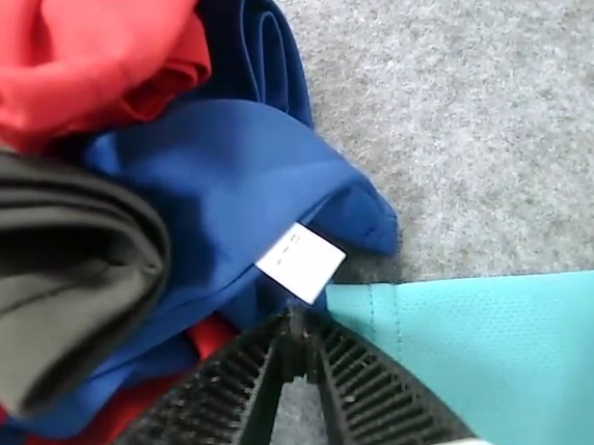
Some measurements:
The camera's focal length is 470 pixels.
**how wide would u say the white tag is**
About 1.5 cm, judging by the image.

